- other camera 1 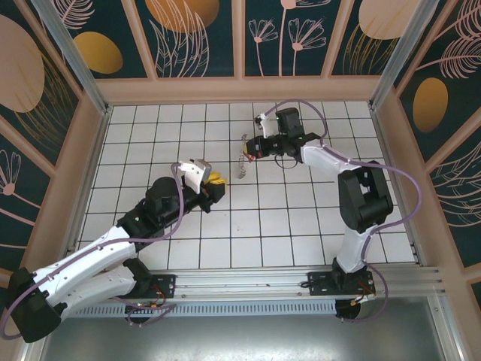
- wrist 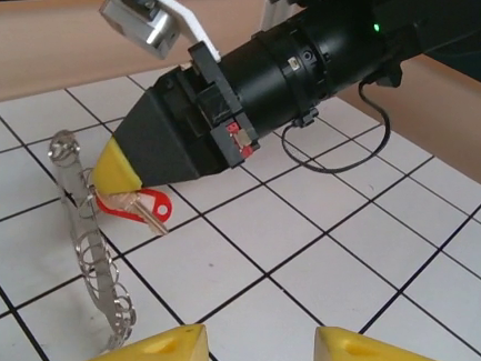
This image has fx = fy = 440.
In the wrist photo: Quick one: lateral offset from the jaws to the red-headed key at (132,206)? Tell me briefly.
Estimate: 7.8 centimetres to the left.
